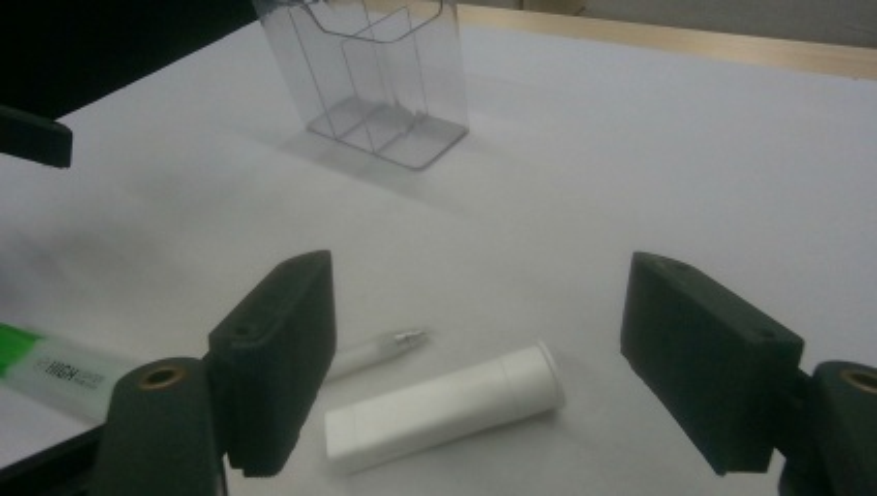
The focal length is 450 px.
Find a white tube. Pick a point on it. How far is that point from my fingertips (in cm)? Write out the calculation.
Where the fingertips would meet: pixel (473, 274), depth: about 11.2 cm
White tube: pixel (445, 408), depth: about 16.3 cm
Forward = object depth - fingertip depth = 16.3 - 11.2 = 5.1 cm
Right of the fingertips: about -0.6 cm
Down from the fingertips: about 5.2 cm
Distance = sqrt(forward^2 + right^2 + down^2) = sqrt(5.1^2 + (-0.6)^2 + 5.2^2) = 7.3 cm
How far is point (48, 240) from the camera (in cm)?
30.8
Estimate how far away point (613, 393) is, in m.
0.18
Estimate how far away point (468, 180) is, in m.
0.28
